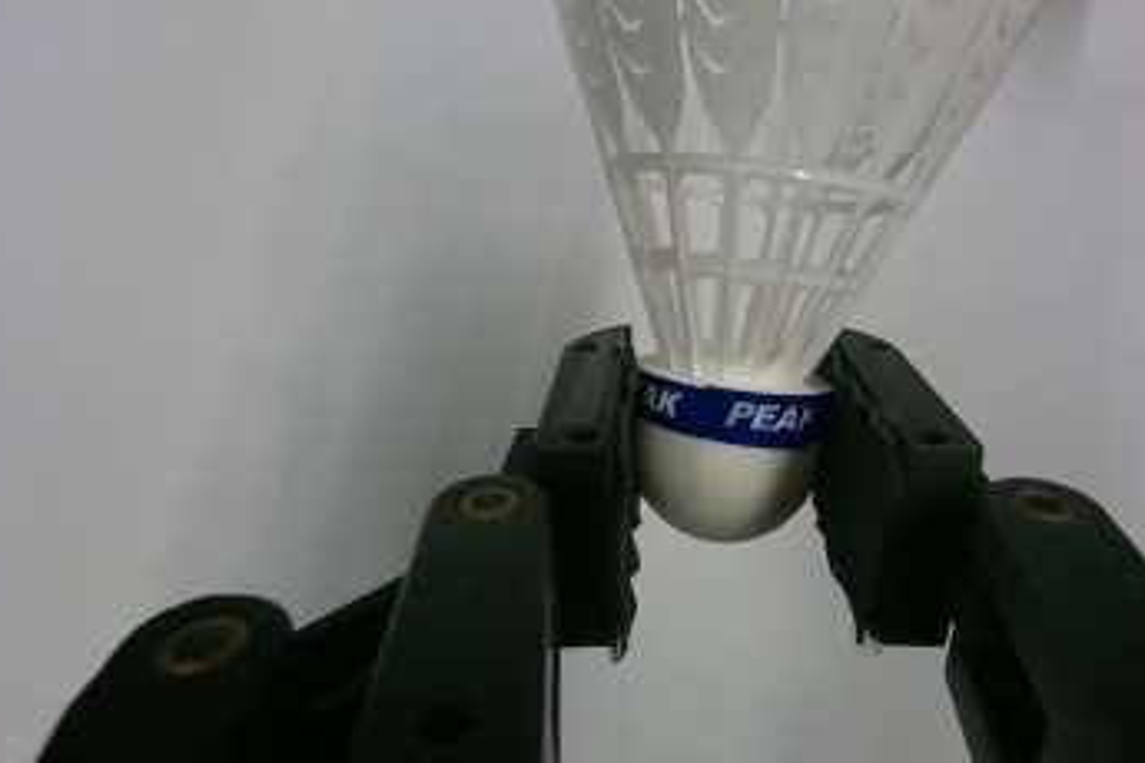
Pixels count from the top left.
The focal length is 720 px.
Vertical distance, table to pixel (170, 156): 0mm.
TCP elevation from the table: 117mm.
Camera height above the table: 229mm.
